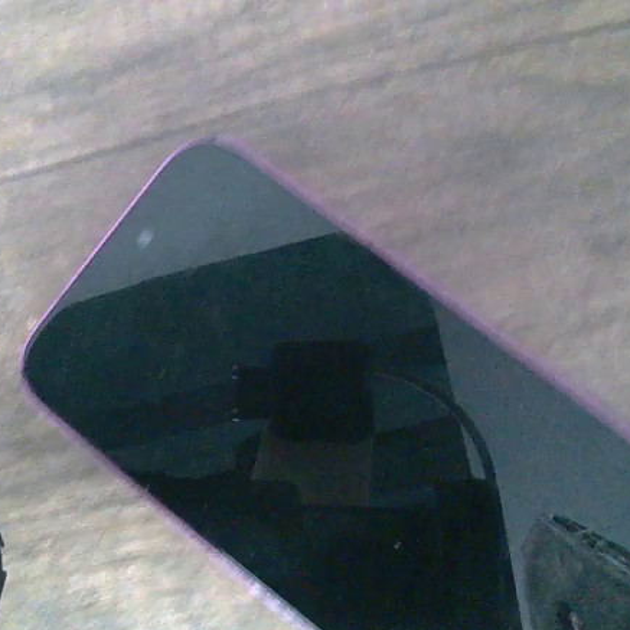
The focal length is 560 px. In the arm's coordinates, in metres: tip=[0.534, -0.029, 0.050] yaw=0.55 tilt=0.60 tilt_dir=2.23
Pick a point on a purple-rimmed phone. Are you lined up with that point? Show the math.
Purple-rimmed phone: pixel (343, 463)
Where the gripper would land if lowered straight down: (269, 528)
Error right in the image ≈ 0.016 m
Error up in the image ≈ 0.014 m
Image right, in the arm's axes = (cos(yaw), sin(yaw)) = (cos(0.55), sin(0.55)) = (0.853, 0.523)
Image up, in the arm's axes = (-sin(yaw), cos(yaw)) = (-0.523, 0.853)
Move = error right × image right + error up × image up = 0.016 × (0.853, 0.523) + 0.014 × (-0.523, 0.853) = (0.006, 0.020) m
New position = tip + move = (0.534, -0.029) + (0.006, 0.020) = (0.540, -0.009) m
Length of the move = √(0.006² + 0.020²) = 0.021 m
Lined up (within 0.02 m)? 0.021 ≥ 0.02, so no
